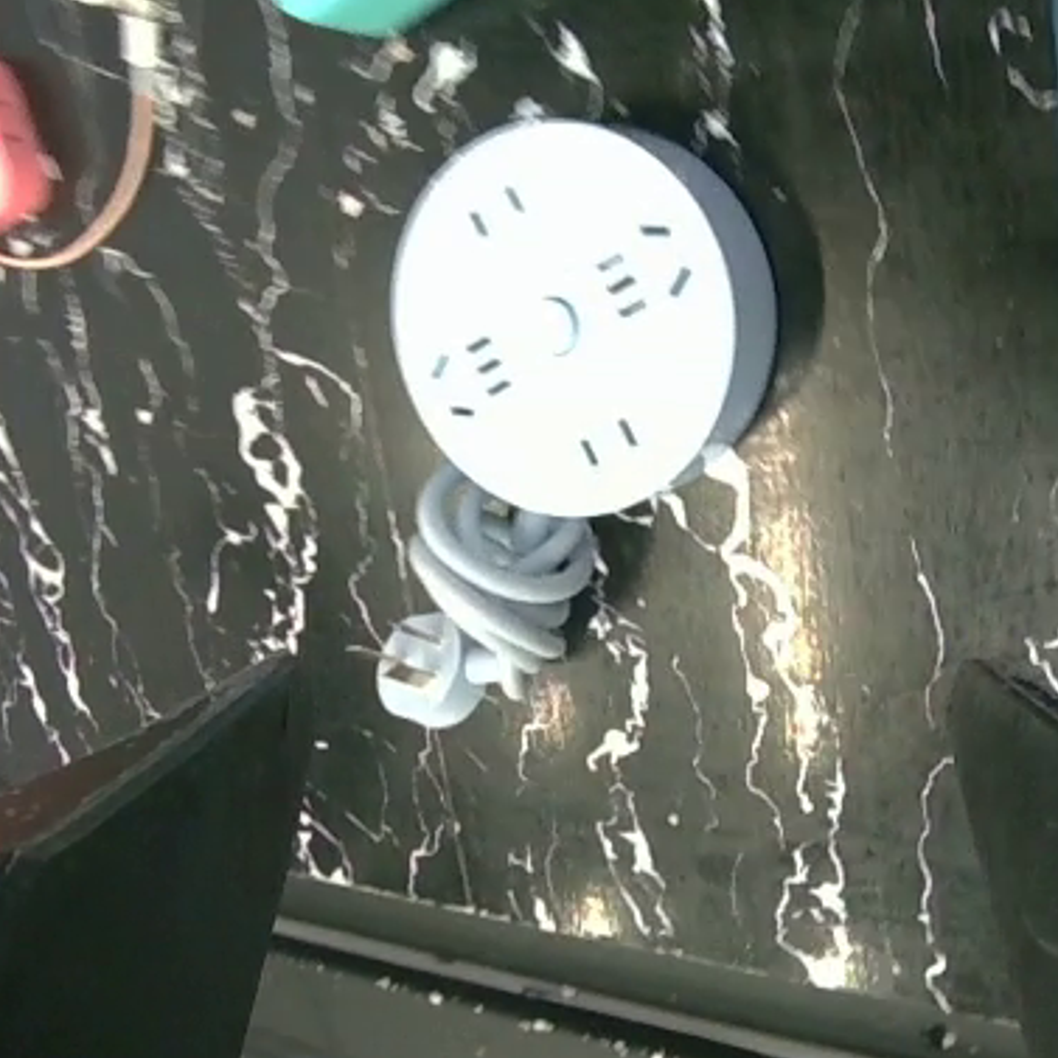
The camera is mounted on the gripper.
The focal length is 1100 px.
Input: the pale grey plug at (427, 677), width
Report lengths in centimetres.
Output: Something like 3.5 centimetres.
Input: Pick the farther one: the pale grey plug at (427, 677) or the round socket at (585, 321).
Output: Farther: the pale grey plug
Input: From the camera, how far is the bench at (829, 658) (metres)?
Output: Maybe 0.310 metres.
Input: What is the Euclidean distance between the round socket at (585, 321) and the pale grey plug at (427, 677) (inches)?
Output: Looks like 5.0 inches.
